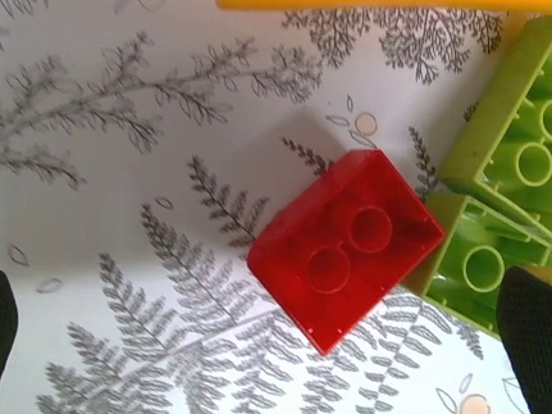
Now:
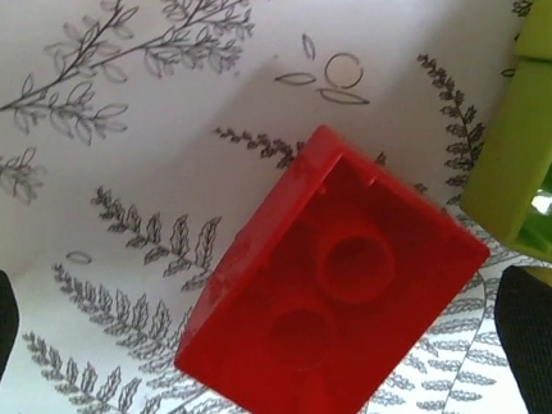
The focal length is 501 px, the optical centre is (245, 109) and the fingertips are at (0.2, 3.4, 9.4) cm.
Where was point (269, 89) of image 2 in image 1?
[321, 122]
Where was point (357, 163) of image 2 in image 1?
[386, 161]
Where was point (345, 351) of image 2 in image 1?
[352, 284]
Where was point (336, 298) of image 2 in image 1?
[354, 246]
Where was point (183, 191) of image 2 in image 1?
[249, 174]
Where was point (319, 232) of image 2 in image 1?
[352, 202]
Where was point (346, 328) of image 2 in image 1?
[355, 269]
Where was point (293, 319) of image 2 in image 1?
[325, 256]
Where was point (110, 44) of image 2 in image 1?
[234, 66]
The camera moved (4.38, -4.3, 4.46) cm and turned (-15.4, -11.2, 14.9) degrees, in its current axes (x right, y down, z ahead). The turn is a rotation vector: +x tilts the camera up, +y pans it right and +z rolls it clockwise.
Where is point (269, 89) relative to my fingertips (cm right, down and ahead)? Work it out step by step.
In image 1: (321, 122)
Lens distortion: small
Without the rotation = (321, 122) rotated by (15.4, 11.2, -14.9) degrees = (412, -53)
Shift in x = 412 − 269 = 143 px
Pixels from centre = 412 − 245 = 167 px
Depth = (focal length × move right − pixels from centre × move ahead) ÷ shift = (501 × 4.38 − 167 × 4.46) ÷ 143 = (2194.38 − 744.82) ÷ 143 = 1449.56 ÷ 143 = 10.1 cm
Right of the camera = (x − centre x) × depth ÷ focal length = (269 − 245) × 10.1 ÷ 501 = 0.5 cm
Down from the camera = (y − centre y) × depth ÷ focal length = (89 − 109) × 10.1 ÷ 501 = -0.4 cm
From the fingertips = (right, down, depth) − fingertips = (0.5, -0.4, 10.1) − (0.2, 3.4, 9.4) = (0.3, -3.8, 0.7) cm
Between the fingers? no
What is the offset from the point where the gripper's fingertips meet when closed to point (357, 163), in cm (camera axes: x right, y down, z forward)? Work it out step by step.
In image 1: (386, 161)
Lens distortion: small
Without the rotation = (386, 161) rotated by (15.4, 11.2, -14.9) degrees = (494, -31)
Shift in y = -31 − 163 = -194 px
Pixels from centre = -31 − 109 = -140 px
Depth = (focal length × move down − pixels from centre × move ahead) ÷ shift = (501 × (-4.3) − (-140) × 4.46) ÷ (-194) = (-2154.3 − (-624.4)) ÷ (-194) = -1529.9 ÷ (-194) = 7.9 cm
Right of the camera = (x − centre x) × depth ÷ focal length = (357 − 245) × 7.9 ÷ 501 = 1.8 cm
Down from the camera = (y − centre y) × depth ÷ focal length = (163 − 109) × 7.9 ÷ 501 = 0.9 cm
From the fingertips = (right, down, depth) − fingertips = (1.8, 0.9, 7.9) − (0.2, 3.4, 9.4) = (1.6, -2.5, -1.5) cm
Between the fingers? no
